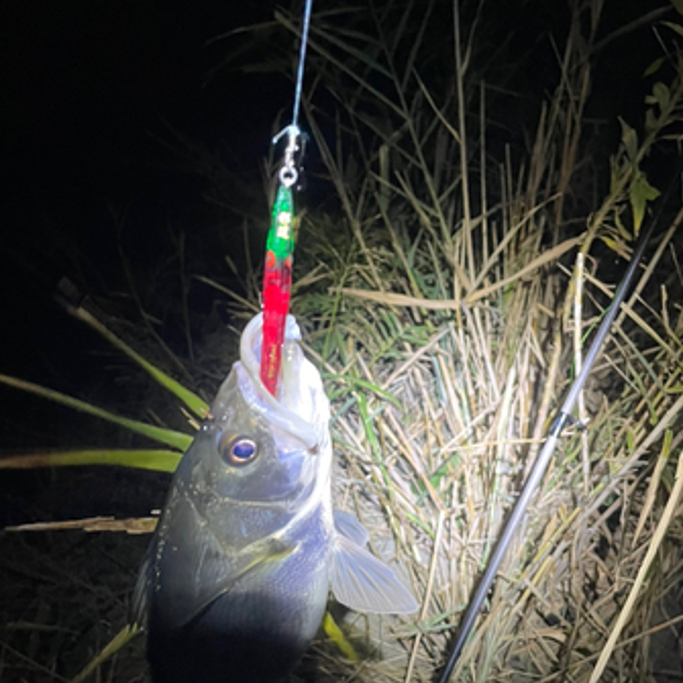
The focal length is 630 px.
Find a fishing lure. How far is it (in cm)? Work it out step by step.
Location: (276, 286)
Edges: (270, 392), (284, 184)
Size in the image = sqrt((284 - 270)^2 + (392 - 184)^2) = 208 px
Physical size: about 8.0 cm
Depth = focal length * physical size / size in the image = 630 * 8.0 / 208 = 24.2 cm
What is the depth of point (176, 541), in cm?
27.1
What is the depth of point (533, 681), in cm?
33.3
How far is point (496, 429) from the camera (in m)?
0.319
